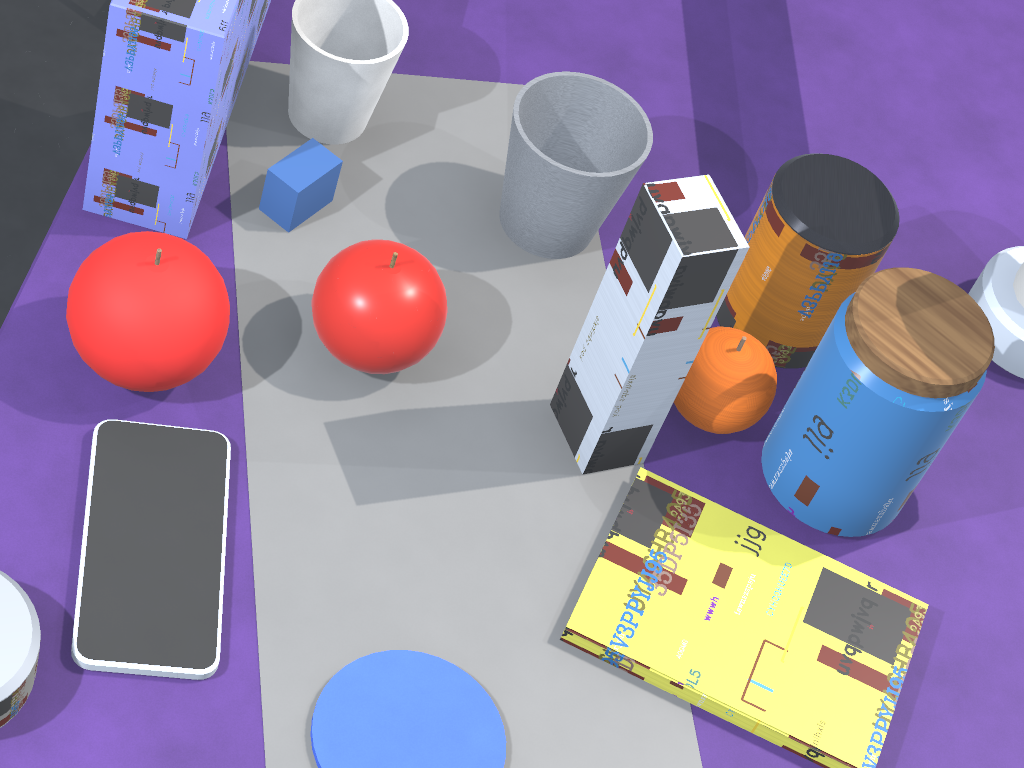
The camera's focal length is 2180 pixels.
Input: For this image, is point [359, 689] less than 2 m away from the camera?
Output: Yes.
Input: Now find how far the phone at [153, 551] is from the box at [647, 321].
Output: approx 0.27 m
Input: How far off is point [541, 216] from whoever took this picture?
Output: It's roughly 1.24 m from the lens.
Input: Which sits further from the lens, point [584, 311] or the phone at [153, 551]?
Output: Point [584, 311] is more distant.
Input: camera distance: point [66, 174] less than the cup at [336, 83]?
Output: No.
